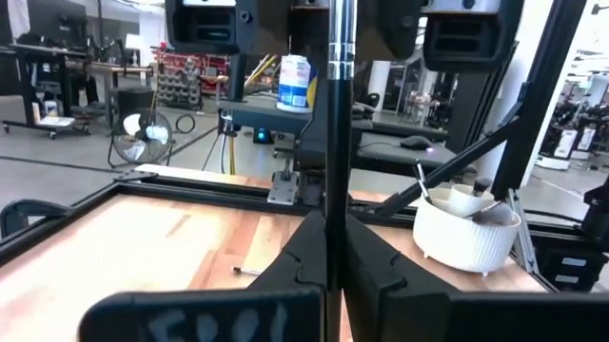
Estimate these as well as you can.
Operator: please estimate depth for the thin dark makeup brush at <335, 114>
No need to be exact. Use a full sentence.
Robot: Along the camera's viewing axis, the thin dark makeup brush at <335, 114> is 9 cm out.
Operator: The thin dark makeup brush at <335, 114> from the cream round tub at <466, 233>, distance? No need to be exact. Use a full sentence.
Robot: The actual distance between the thin dark makeup brush at <335, 114> and the cream round tub at <466, 233> is close to 42 cm.
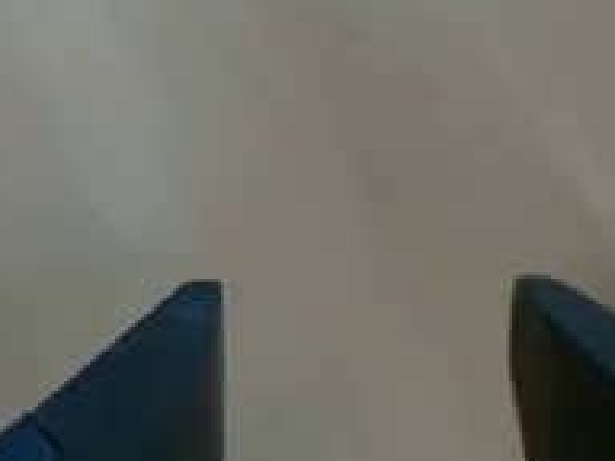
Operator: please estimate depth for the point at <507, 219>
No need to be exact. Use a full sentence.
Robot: Along the camera's viewing axis, the point at <507, 219> is 14 cm out.
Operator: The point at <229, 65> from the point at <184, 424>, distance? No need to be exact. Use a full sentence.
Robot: The actual distance between the point at <229, 65> and the point at <184, 424> is close to 7 cm.
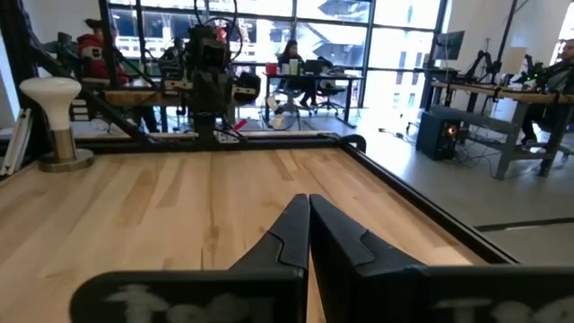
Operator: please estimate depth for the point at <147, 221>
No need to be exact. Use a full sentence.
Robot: Along the camera's viewing axis, the point at <147, 221> is 43 cm out.
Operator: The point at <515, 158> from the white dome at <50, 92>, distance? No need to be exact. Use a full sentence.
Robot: The actual distance between the point at <515, 158> and the white dome at <50, 92> is close to 353 cm.
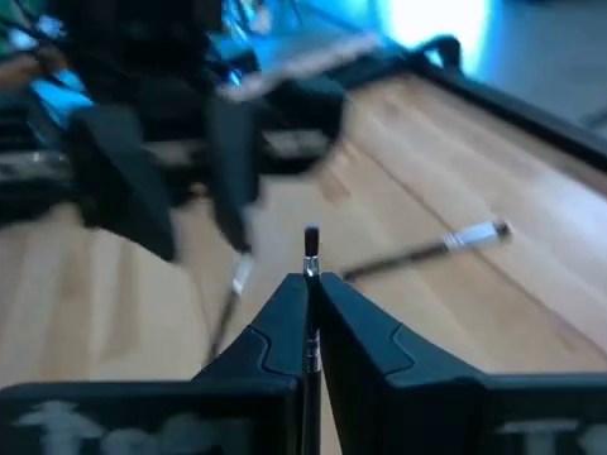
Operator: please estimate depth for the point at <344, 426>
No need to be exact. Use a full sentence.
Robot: Along the camera's viewing axis, the point at <344, 426> is 8 cm out.
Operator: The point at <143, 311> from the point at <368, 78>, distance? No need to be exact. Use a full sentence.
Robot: The actual distance between the point at <143, 311> and the point at <368, 78> is close to 42 cm.
